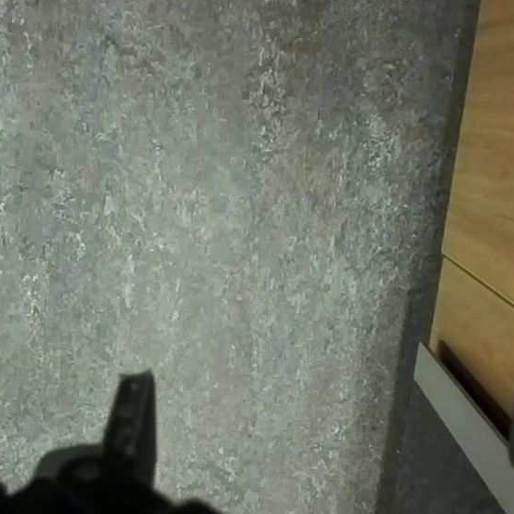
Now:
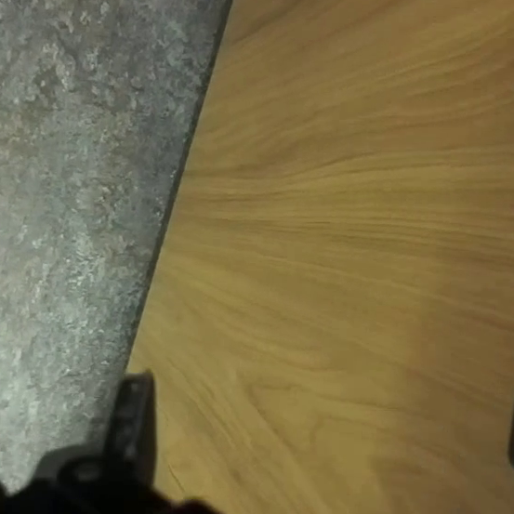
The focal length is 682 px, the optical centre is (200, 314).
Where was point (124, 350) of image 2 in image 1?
[431, 221]
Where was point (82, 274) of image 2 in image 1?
[379, 155]
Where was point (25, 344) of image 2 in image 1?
[336, 230]
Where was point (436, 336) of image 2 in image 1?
out of view
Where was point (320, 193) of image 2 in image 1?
out of view
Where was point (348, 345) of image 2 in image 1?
out of view
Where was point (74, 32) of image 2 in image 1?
out of view
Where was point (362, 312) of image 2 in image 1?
out of view
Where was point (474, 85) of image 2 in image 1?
out of view
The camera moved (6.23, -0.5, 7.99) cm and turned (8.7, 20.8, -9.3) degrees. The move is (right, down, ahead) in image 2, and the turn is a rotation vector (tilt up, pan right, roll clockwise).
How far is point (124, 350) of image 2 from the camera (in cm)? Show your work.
Same point in image 1: (431, 221)
Lens distortion: small
Without the rotation = (431, 221) rotated by (-8.7, -20.8, 9.3) degrees = (178, 345)
Disparity in x = 178 - 124 = 54 px
Pixels from centre = 178 - 200 = -22 px
Depth = (focal length * move right - pixels from centre * move ahead) / disparity = (682 * 6.23 - (-22) * 7.99) / 54 = (4248.86 - (-175.78)) / 54 = 4424.64 / 54 = 81.9 cm
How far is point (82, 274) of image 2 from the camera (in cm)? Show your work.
Same point in image 1: (379, 155)
Lens distortion: small
Without the rotation = (379, 155) rotated by (-8.7, -20.8, 9.3) degrees = (141, 275)
Disparity in x = 141 - 82 = 59 px
Pixels from centre = 141 - 200 = -59 px
Depth = (focal length * move right - pixels from centre * move ahead) / disparity = (682 * 6.23 - (-59) * 7.99) / 59 = (4248.86 - (-471.41)) / 59 = 4720.27 / 59 = 80.0 cm
